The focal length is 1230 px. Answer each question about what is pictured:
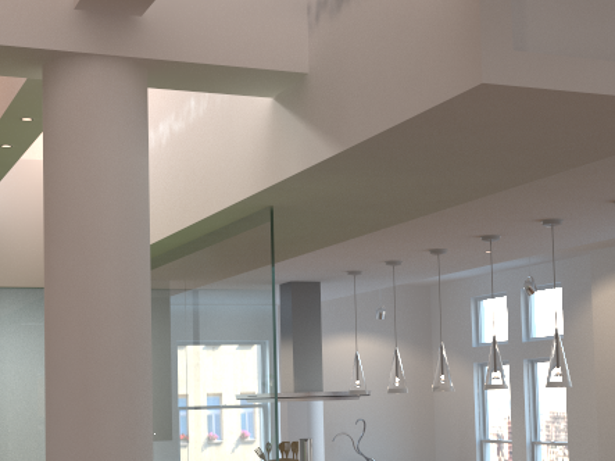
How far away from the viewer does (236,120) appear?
15.6 ft

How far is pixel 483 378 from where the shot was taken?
12.5m

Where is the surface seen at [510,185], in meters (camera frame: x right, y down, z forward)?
(0.74, -0.16, 4.48)

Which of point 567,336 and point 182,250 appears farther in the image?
point 567,336

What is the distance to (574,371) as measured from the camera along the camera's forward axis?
10819 millimetres

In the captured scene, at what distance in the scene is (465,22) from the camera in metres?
3.10

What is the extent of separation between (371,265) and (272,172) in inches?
204

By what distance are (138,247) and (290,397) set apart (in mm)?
6431

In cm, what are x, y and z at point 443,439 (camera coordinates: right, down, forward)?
(146, 224, 1305)

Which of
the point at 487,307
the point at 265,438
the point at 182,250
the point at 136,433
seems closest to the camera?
the point at 136,433

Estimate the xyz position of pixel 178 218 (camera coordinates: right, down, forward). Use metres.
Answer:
(-0.57, -0.05, 5.49)

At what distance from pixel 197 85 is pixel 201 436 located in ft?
6.49

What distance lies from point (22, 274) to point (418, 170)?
4.37 meters

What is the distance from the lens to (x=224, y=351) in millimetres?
5317

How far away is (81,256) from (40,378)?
4.39 meters

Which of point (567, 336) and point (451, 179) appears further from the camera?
point (567, 336)

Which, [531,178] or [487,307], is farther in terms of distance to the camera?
[487,307]

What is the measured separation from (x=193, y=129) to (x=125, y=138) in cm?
146

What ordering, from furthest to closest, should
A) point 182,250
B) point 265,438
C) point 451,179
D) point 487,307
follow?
point 487,307
point 182,250
point 265,438
point 451,179

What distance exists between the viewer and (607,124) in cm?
349

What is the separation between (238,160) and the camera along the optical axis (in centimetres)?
474

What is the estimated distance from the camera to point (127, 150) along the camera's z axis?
152 inches

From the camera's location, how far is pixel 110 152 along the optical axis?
150 inches
